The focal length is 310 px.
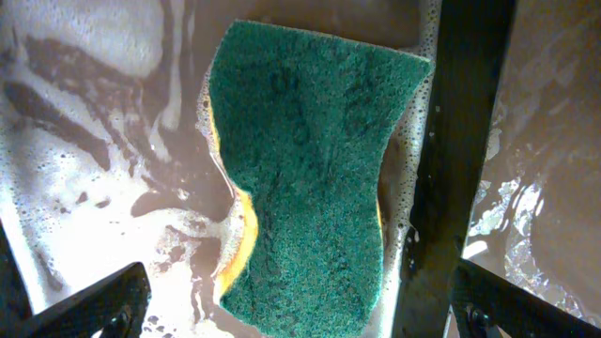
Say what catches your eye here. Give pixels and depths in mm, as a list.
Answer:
- green sponge (300, 178): 103 mm

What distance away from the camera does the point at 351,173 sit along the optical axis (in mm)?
103

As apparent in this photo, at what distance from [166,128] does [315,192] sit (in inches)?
2.64

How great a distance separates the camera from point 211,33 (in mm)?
114

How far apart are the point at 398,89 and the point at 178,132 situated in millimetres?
86

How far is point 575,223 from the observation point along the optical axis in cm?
15.6

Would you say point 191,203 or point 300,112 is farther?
point 191,203

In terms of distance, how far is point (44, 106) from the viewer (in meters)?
0.118

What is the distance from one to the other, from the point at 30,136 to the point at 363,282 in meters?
0.144

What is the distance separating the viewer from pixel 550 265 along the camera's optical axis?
163 mm

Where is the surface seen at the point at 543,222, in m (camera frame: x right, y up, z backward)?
(0.123, -0.027, -0.154)

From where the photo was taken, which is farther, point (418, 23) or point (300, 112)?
point (418, 23)

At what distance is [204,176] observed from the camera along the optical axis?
0.130 m

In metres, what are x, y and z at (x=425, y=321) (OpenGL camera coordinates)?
(0.060, -0.074, -0.147)

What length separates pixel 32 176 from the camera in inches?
4.93

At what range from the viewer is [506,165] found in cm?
14.3

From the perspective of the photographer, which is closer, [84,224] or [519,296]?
[519,296]

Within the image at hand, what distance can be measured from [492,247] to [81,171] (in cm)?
19.7
